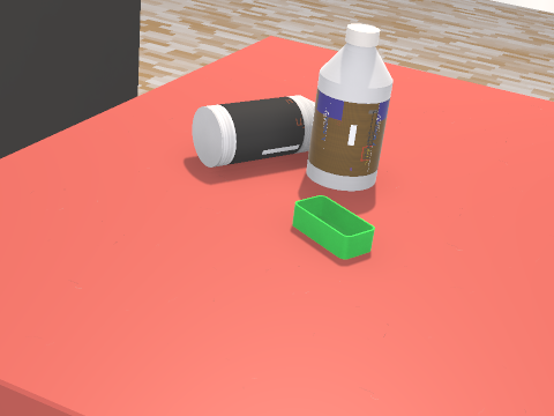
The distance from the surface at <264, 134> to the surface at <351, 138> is 8.5cm.
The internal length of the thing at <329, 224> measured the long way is 6.6cm.
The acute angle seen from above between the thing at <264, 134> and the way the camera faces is 53 deg.
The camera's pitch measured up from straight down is 63 deg.
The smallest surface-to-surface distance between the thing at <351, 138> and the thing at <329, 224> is 6.1cm.
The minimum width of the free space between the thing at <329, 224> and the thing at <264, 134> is 10.1cm.
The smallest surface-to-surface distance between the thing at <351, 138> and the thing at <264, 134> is 0.5cm.
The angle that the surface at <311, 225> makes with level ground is 90 deg.
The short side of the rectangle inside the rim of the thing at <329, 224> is 3.1cm.
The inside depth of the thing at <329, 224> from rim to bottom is 1.9cm.
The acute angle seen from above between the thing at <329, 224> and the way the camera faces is 41 deg.
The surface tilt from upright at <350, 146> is 0 deg.
